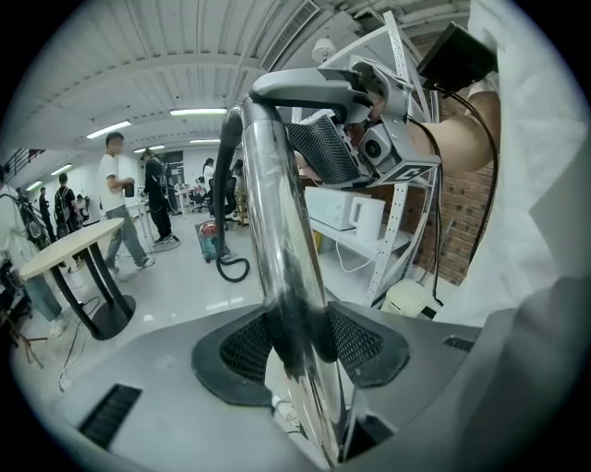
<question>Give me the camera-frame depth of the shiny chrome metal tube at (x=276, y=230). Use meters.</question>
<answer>approximately 0.09 metres</answer>
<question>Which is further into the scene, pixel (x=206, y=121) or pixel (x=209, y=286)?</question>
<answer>pixel (x=206, y=121)</answer>
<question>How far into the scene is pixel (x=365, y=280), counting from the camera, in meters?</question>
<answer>approximately 1.07 metres</answer>
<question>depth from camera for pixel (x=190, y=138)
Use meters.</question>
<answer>approximately 3.74 metres</answer>
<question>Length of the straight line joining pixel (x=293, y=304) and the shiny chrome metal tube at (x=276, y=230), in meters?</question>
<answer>approximately 0.05 metres</answer>
